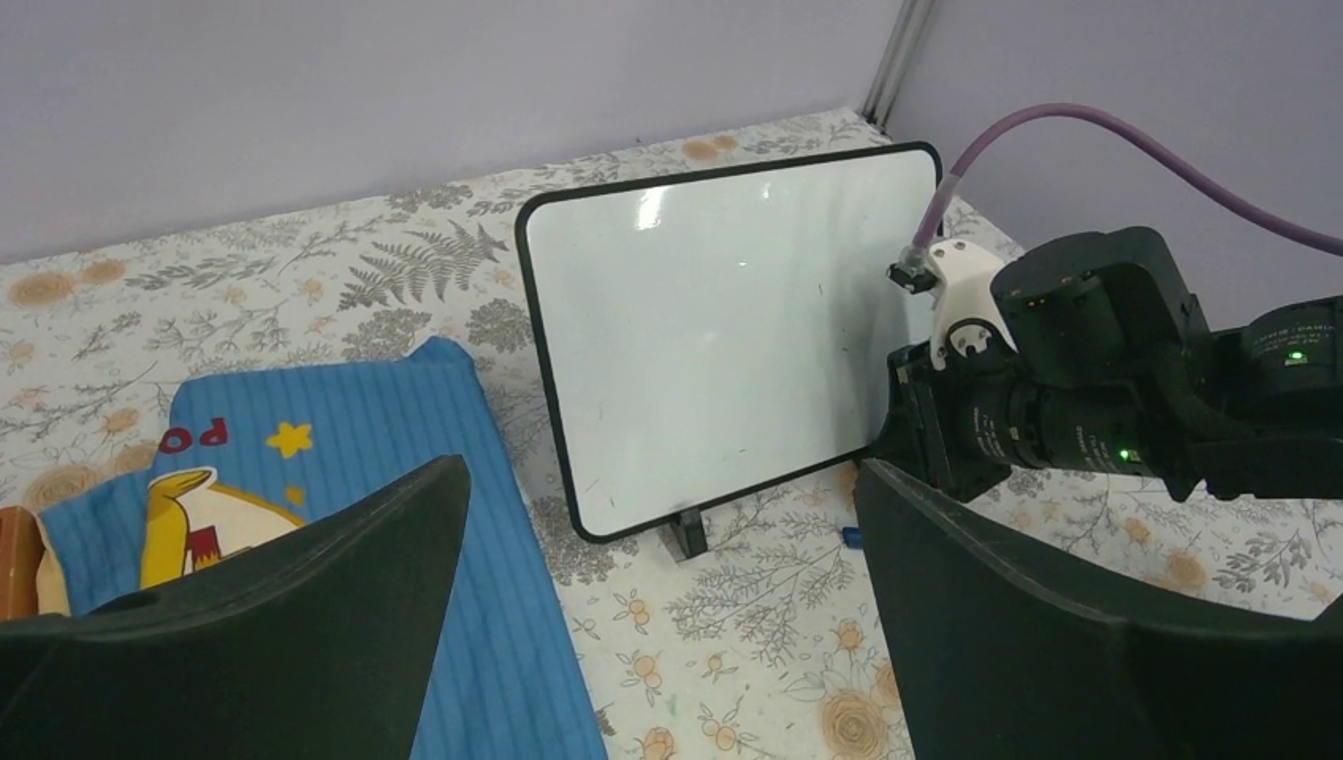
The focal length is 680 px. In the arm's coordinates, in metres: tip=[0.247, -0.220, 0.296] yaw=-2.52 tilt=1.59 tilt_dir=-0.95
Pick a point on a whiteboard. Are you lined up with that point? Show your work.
Whiteboard: at (724, 315)
Going straight down, the gripper lands: below the image
Gap right in the image ≈ 0.051 m
Gap up in the image ≈ 0.217 m
Image right, in the arm's axes = (cos(yaw), sin(yaw)) = (cos(-2.52), sin(-2.52)) = (-0.813, -0.582)
Image up, in the arm's axes = (-sin(yaw), cos(yaw)) = (0.582, -0.813)
Move = gap right · image right + gap up · image up = 0.051 · (-0.813, -0.582) + 0.217 · (0.582, -0.813) = (0.085, -0.206) m
New position = tip + move = (0.247, -0.220) + (0.085, -0.206) = (0.332, -0.426) m
Distance to move = √(0.085² + (-0.206)²) = 0.223 m
Lined up (within 0.02 m)? 0.223 ≥ 0.02, so no
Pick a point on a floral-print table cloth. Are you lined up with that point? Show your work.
Floral-print table cloth: at (729, 645)
Going straight down, the gripper lands: below the image
Gap right in the image ≈ 0.073 m
Gap up in the image ≈ 0.073 m
Image right, in the arm's axes = (cos(yaw), sin(yaw)) = (cos(-2.52), sin(-2.52)) = (-0.813, -0.582)
Image up, in the arm's axes = (-sin(yaw), cos(yaw)) = (0.582, -0.813)
Move = gap right · image right + gap up · image up = 0.073 · (-0.813, -0.582) + 0.073 · (0.582, -0.813) = (-0.017, -0.102) m
New position = tip + move = (0.247, -0.220) + (-0.017, -0.102) = (0.230, -0.322) m
Distance to move = √((-0.017)² + (-0.102)²) = 0.103 m
Lined up (within 0.02 m)? 0.103 ≥ 0.02, so no
